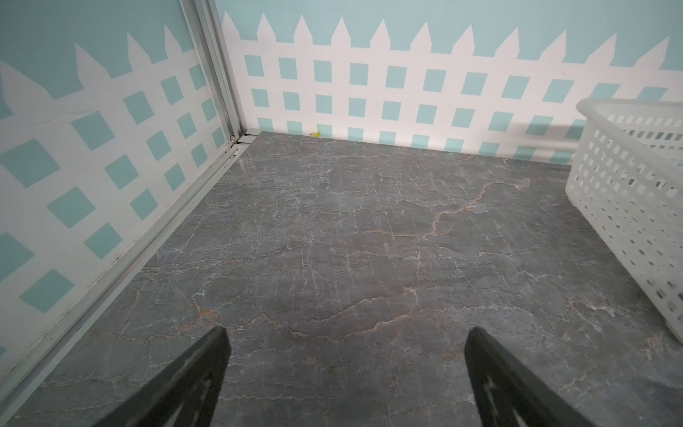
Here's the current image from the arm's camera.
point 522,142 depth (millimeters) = 411
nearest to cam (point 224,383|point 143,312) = point 224,383
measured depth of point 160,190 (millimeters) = 342
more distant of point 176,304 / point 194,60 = point 194,60
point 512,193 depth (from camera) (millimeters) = 325
